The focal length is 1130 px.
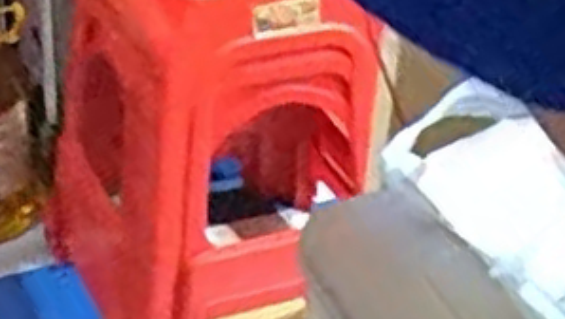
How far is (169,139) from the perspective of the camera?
115.8cm

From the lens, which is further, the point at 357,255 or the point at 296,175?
the point at 296,175

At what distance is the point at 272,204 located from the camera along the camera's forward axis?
1622 millimetres

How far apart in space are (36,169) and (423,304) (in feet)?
3.68

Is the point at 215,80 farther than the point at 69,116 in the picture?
No

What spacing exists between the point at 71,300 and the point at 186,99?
470 millimetres

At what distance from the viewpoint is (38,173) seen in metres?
1.56

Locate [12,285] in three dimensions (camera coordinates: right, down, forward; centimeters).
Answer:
(-35.9, 16.8, 149.0)

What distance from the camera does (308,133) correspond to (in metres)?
1.60

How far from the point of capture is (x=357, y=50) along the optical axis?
3.894ft

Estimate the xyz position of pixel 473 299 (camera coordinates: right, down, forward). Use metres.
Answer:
(0.086, 0.063, 0.520)

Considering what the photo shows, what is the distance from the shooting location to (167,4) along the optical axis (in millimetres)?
1101

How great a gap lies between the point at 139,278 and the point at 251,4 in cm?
34.4

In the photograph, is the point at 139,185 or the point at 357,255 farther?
the point at 139,185

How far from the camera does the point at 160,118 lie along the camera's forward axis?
1145 millimetres

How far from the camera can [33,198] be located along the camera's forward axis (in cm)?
155.5

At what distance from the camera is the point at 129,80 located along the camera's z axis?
1.19 metres

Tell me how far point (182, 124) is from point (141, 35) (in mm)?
101

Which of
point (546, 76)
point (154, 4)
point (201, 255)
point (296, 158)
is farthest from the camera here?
point (296, 158)

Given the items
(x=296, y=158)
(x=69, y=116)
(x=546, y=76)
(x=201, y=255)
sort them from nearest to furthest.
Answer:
(x=546, y=76) < (x=201, y=255) < (x=69, y=116) < (x=296, y=158)

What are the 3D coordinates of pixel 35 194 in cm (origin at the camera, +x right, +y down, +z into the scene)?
(-34.4, 4.9, 155.7)

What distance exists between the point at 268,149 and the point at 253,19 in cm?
50.3

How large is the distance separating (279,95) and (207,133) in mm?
114
